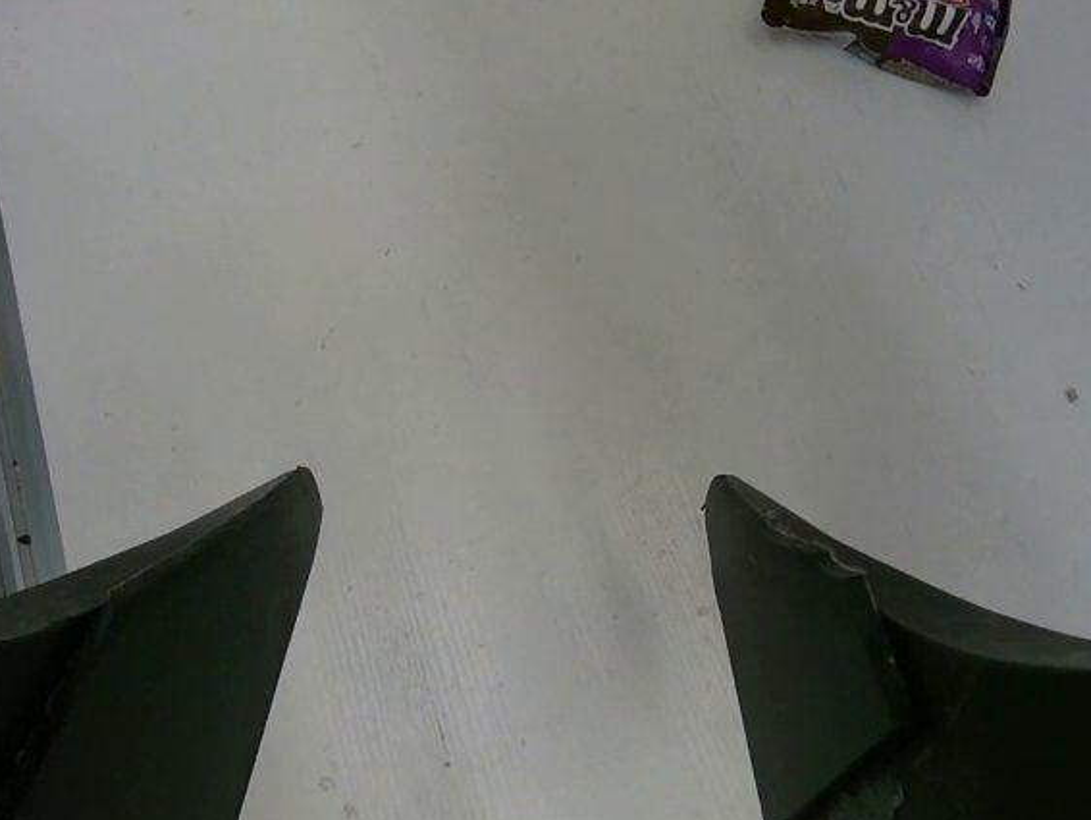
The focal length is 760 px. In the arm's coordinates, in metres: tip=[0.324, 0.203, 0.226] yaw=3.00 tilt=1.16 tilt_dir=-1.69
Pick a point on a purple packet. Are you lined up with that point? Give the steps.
Purple packet: at (933, 35)
Where the gripper would land if lowered vertically: (558, 565)
Offset right in the image ≈ 0.187 m
Offset up in the image ≈ 0.253 m
Image right, in the arm's axes = (cos(yaw), sin(yaw)) = (cos(3.00), sin(3.00)) = (-0.990, 0.141)
Image up, in the arm's axes = (-sin(yaw), cos(yaw)) = (-0.141, -0.990)
Move = offset right × image right + offset up × image up = 0.187 × (-0.990, 0.141) + 0.253 × (-0.141, -0.990) = (-0.221, -0.224) m
New position = tip + move = (0.324, 0.203) + (-0.221, -0.224) = (0.103, -0.021) m
Distance to move = √((-0.221)² + (-0.224)²) = 0.315 m
Lined up (within 0.02 m)? 0.315 ≥ 0.02, so no
